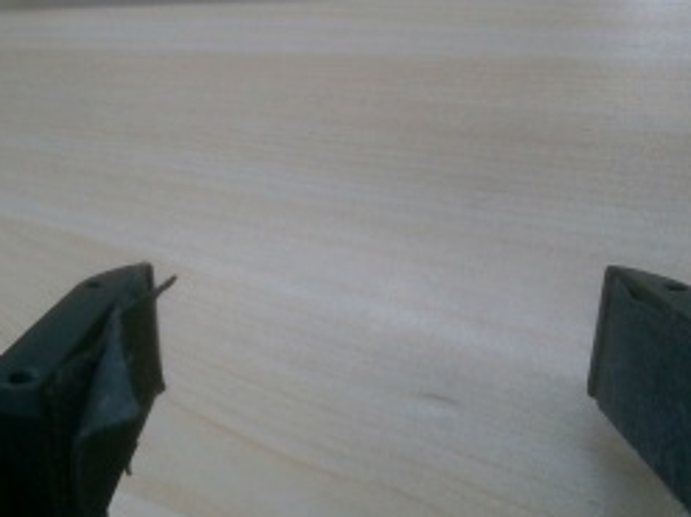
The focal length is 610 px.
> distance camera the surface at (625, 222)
Roughly 14.0 centimetres.
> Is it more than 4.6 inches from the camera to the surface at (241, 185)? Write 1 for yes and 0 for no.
1
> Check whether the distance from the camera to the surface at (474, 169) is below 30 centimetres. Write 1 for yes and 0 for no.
1
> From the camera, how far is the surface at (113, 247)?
The camera is 19.2 centimetres from the surface at (113, 247).
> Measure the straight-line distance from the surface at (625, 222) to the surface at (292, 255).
Roughly 8.2 centimetres in a straight line.
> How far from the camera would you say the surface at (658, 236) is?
Approximately 13.6 centimetres.
